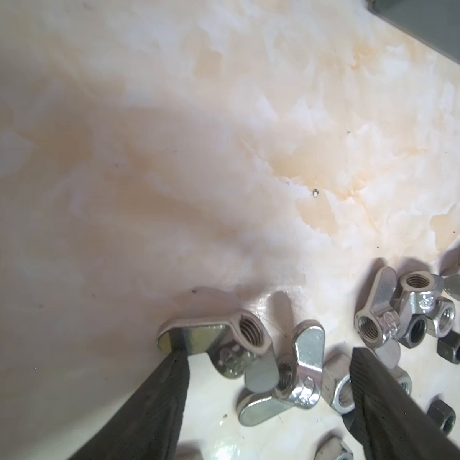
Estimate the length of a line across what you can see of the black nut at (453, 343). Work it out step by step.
True size ≈ 2.0 cm
Edge pixels: (446, 359), (458, 333)
Size in pixels = √((458 − 446)² + (359 − 333)²) = 29 px
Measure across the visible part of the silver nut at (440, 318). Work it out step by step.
True size ≈ 2.6 cm
Edge pixels: (429, 333), (453, 303)
Size in pixels = √((453 − 429)² + (333 − 303)²) = 38 px
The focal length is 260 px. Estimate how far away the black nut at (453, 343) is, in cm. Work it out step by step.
Distance = focal length × true size ÷ size in pixels = 260 × 2.0 ÷ 29 = 17.9 cm
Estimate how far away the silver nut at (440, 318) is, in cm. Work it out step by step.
Distance = focal length × true size ÷ size in pixels = 260 × 2.6 ÷ 38 = 17.8 cm
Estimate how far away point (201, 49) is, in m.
0.088
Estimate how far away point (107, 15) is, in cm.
7.5
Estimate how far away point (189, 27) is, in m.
0.085
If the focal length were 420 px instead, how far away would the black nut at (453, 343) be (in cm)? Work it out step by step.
Distance = focal length × true size ÷ size in pixels = 420 × 2.0 ÷ 29 = 29.0 cm
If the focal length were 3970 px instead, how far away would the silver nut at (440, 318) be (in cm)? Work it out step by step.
Distance = focal length × true size ÷ size in pixels = 3970 × 2.6 ÷ 38 = 271.6 cm
